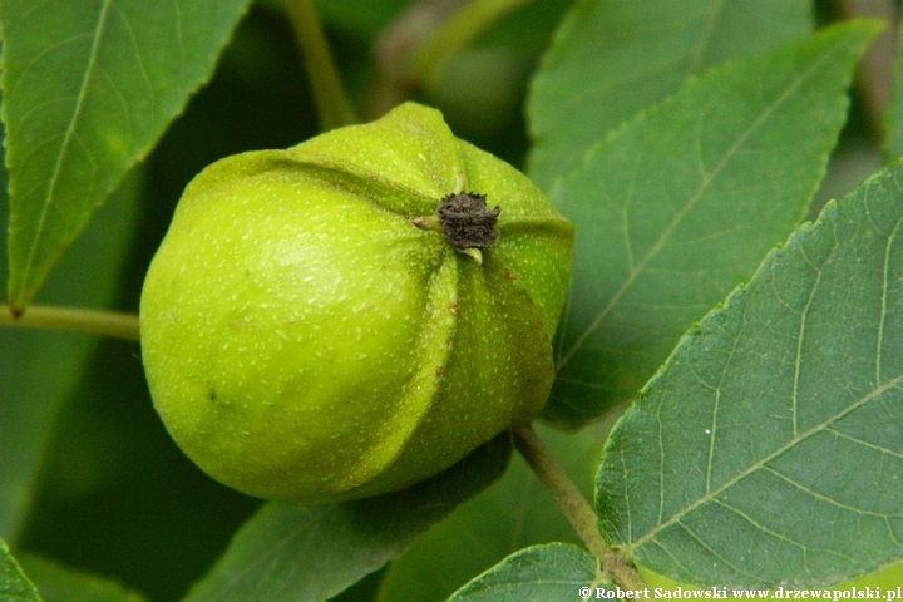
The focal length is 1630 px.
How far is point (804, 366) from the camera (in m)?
0.132
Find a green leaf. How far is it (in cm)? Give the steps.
Pixel: (690, 210)
Endpoints: (547, 417), (859, 21)
Span in pixels = sqrt((859 - 547)^2 + (417 - 21)^2) = 504 px
Physical span: about 4.9 cm
Depth = focal length * physical span / span in pixels = 1630 * 4.9 / 504 = 15.8 cm
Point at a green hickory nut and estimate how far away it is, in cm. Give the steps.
Pixel: (351, 310)
Endpoints: (152, 393), (570, 223)
Span in pixels = sqrt((570 - 152)^2 + (393 - 223)^2) = 451 px
Physical span: about 3.7 cm
Depth = focal length * physical span / span in pixels = 1630 * 3.7 / 451 = 13.4 cm
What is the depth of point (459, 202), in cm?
13.1
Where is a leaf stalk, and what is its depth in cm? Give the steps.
Pixel: (575, 508)
Endpoints: (517, 427), (632, 588)
Span in pixels = sqrt((632 - 517)^2 + (588 - 427)^2) = 198 px
Physical span: about 1.7 cm
Depth = focal length * physical span / span in pixels = 1630 * 1.7 / 198 = 14.0 cm
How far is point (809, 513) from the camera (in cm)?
13.2
